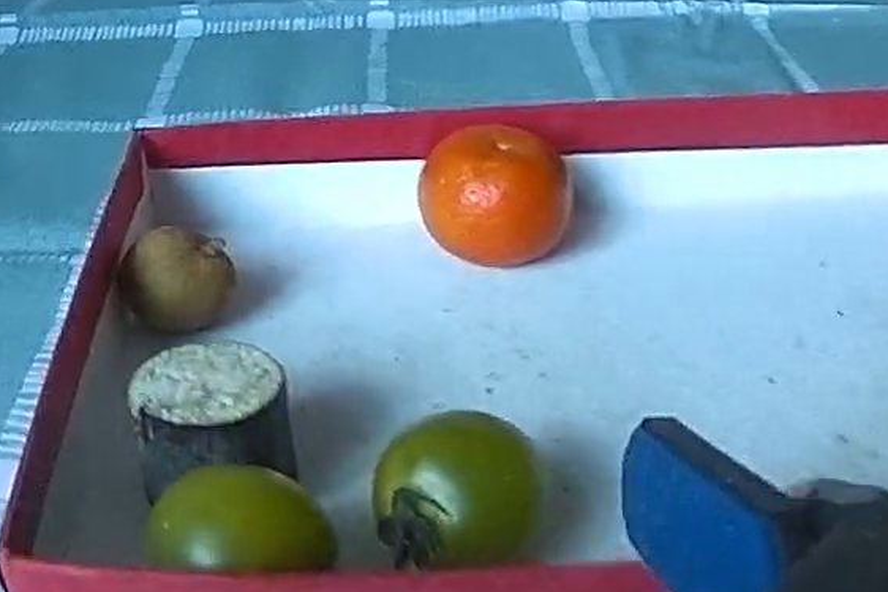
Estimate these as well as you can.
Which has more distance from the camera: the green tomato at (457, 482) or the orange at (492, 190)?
It would be the orange.
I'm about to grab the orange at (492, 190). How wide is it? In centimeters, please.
Maybe 4.3 cm.
